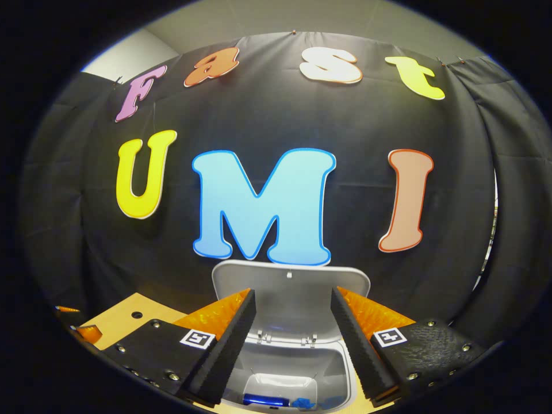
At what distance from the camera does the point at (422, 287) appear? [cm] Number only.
37.1
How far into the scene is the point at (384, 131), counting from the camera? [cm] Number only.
34.9
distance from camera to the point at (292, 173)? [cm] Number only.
38.1
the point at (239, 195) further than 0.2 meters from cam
Yes.
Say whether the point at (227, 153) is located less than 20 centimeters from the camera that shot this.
No.
